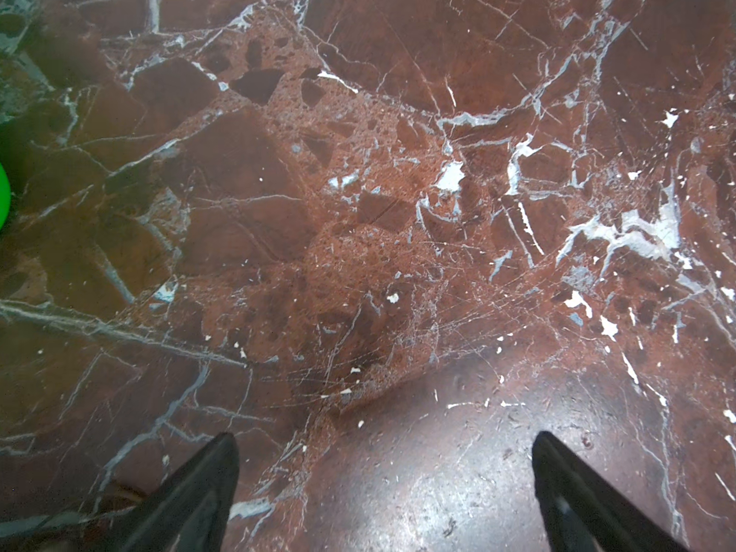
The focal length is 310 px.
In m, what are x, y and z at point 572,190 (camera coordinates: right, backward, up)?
(0.129, -0.187, 0.050)

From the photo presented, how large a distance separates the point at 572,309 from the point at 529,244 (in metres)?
0.043

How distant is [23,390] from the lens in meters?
0.167

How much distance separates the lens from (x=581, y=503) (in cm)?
6.7

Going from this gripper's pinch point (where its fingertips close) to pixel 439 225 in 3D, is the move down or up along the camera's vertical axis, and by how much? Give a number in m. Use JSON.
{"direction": "up", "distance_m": 0.079}

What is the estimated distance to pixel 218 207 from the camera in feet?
0.601

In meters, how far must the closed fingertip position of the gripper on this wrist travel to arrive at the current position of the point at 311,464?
0.086

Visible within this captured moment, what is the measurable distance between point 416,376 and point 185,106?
0.202 meters

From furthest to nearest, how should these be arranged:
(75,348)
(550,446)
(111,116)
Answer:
(111,116) → (75,348) → (550,446)

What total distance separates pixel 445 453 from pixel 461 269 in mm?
94

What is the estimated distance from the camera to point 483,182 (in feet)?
0.614

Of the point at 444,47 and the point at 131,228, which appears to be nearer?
the point at 131,228

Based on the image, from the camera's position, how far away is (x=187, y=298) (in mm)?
175

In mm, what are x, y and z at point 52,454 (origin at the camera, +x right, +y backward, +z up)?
(-155, -162, -82)

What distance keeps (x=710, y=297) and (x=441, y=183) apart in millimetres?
176

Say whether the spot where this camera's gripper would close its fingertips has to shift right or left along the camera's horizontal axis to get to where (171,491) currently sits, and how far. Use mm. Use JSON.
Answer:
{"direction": "left", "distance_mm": 50}

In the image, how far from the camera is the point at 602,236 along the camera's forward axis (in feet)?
0.600

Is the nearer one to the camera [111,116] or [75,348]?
[75,348]

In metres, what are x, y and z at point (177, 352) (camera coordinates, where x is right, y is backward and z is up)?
(-0.100, -0.170, -0.038)

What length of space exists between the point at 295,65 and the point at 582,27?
198 mm

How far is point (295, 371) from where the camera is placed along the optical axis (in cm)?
16.9

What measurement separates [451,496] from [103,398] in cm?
18.5

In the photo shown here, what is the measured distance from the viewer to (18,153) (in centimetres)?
18.7

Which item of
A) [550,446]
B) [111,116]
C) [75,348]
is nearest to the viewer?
[550,446]

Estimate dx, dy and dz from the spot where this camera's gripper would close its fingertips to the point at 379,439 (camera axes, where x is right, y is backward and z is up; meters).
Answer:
(0.002, -0.070, -0.030)

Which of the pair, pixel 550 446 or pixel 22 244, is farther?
pixel 22 244

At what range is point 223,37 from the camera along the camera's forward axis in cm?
20.1
